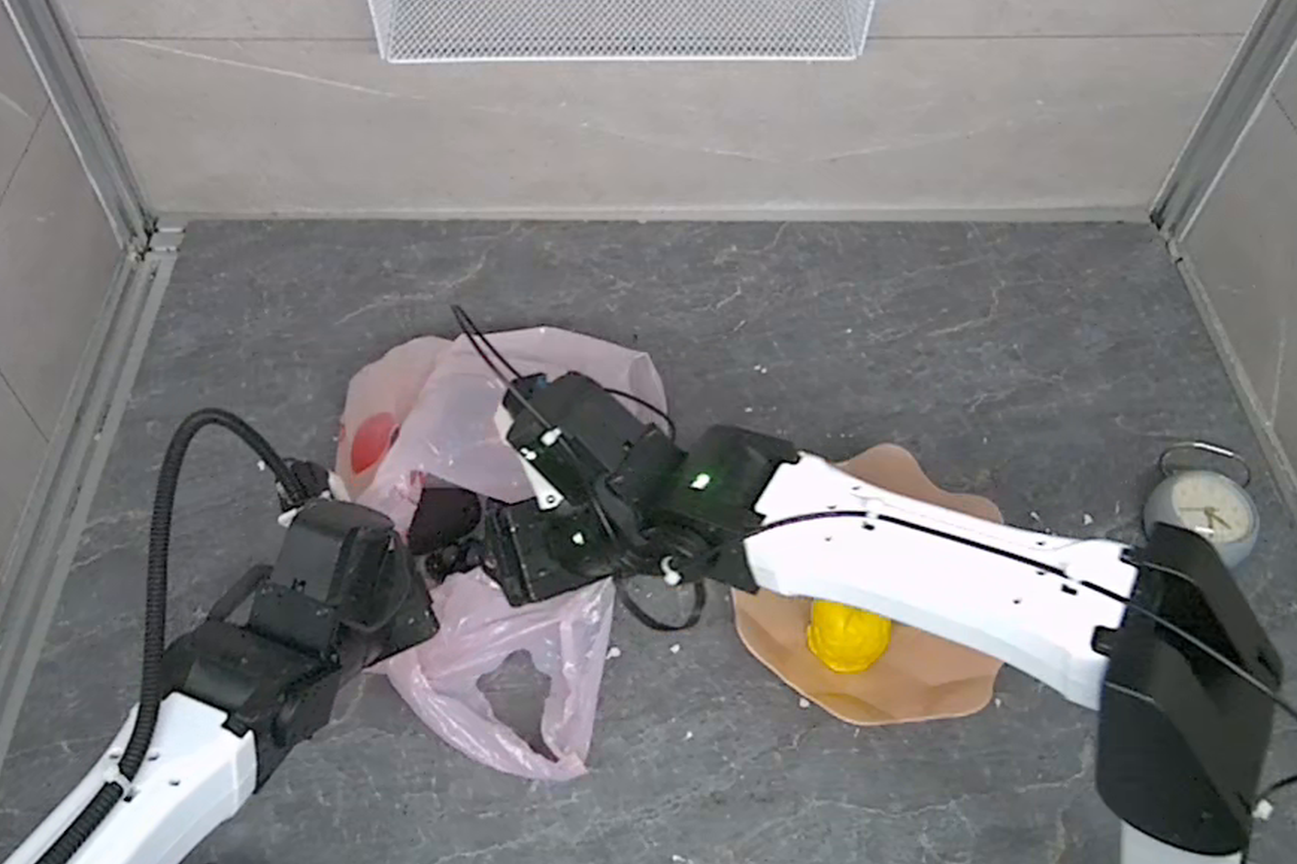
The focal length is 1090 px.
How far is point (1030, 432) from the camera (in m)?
1.06
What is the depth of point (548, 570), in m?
0.72
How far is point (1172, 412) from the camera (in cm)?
107.2
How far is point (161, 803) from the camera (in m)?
0.51
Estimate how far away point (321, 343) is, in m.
1.12
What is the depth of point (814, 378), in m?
1.10
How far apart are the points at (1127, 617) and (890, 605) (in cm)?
11.3
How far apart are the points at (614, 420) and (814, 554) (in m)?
0.14
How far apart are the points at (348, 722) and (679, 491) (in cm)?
44.3
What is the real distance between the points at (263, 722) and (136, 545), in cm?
48.1
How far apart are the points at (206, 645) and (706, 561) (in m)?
0.28
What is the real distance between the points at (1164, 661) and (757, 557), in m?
0.19
